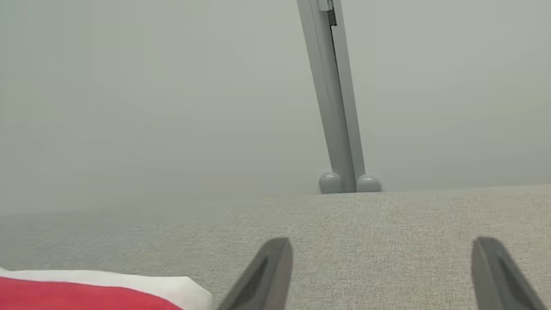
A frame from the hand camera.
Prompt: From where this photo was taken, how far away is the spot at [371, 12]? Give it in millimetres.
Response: 610mm.

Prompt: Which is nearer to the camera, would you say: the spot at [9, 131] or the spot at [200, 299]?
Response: The spot at [200, 299] is nearer.

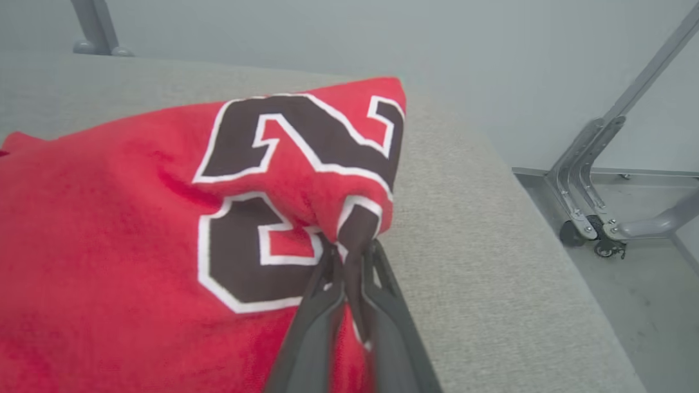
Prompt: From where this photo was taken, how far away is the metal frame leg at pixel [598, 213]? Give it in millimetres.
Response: 741mm.

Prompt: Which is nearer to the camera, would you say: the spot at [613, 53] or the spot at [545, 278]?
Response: The spot at [545, 278] is nearer.

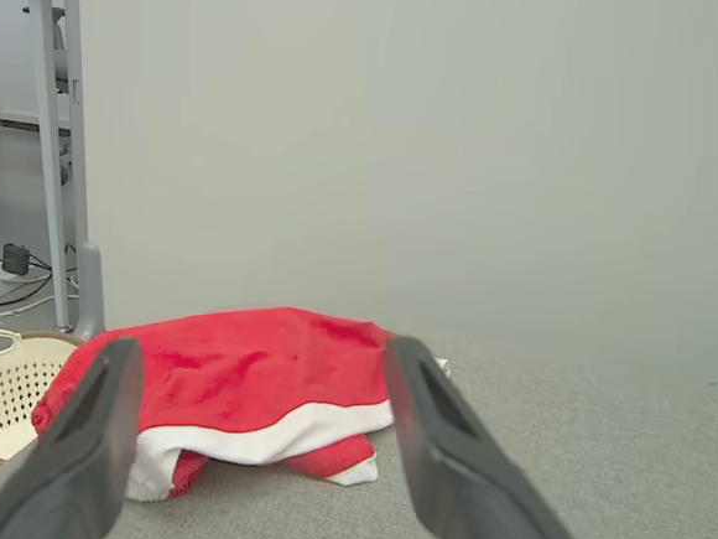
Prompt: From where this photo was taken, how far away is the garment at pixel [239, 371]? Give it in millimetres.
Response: 362mm.

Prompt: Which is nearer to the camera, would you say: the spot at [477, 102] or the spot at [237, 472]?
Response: The spot at [237, 472] is nearer.

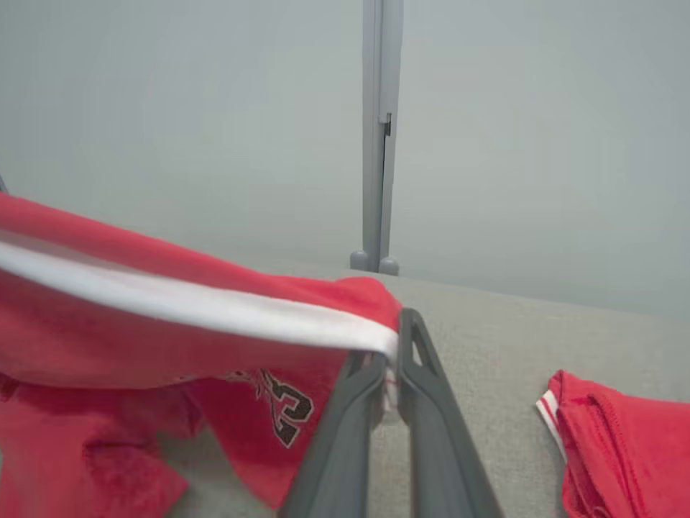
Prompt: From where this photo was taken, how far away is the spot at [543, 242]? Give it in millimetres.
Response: 599mm.

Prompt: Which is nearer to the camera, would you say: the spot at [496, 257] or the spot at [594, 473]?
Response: The spot at [594, 473] is nearer.

